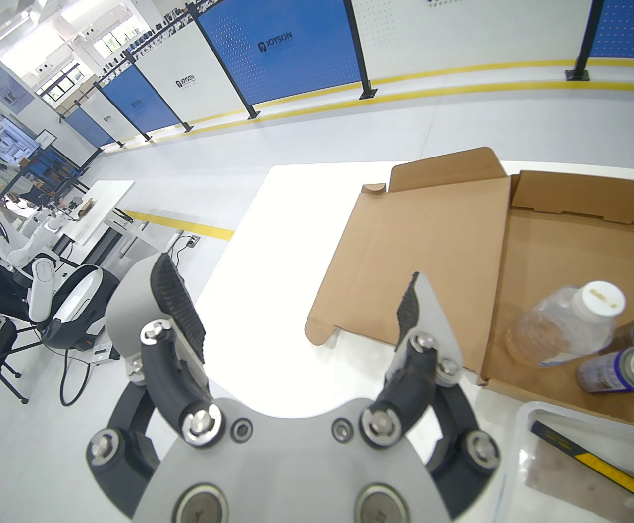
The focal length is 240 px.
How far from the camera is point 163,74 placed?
2.912 m

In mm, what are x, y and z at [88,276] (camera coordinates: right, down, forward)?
(-1728, 100, 1855)

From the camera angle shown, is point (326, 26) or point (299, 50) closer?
point (326, 26)

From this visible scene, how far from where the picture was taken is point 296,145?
85.01 inches

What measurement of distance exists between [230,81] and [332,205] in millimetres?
3025

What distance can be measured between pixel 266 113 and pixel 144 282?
3.172m

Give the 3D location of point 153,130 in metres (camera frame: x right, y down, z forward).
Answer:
(-2.565, -2.341, 4.002)

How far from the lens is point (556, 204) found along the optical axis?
344 millimetres

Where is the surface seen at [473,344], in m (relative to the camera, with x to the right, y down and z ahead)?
(0.213, 0.100, 0.282)

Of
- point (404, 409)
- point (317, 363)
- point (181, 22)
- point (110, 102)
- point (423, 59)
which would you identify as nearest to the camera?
point (404, 409)

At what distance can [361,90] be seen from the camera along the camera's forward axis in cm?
216.0

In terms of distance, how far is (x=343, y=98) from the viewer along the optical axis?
221.3cm

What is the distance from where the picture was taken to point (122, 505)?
0.051 m

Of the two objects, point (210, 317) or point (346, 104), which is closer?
point (210, 317)

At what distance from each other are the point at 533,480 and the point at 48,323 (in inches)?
104.18

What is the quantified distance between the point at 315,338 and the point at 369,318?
0.098 m

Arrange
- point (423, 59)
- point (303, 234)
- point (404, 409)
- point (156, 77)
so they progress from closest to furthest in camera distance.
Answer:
1. point (404, 409)
2. point (303, 234)
3. point (423, 59)
4. point (156, 77)

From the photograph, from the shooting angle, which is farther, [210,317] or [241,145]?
[241,145]

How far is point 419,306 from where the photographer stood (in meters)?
0.099

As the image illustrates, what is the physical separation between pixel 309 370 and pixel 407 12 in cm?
233.4

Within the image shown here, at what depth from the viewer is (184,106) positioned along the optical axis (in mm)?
3296

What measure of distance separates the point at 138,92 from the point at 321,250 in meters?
4.479

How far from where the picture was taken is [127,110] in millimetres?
3781
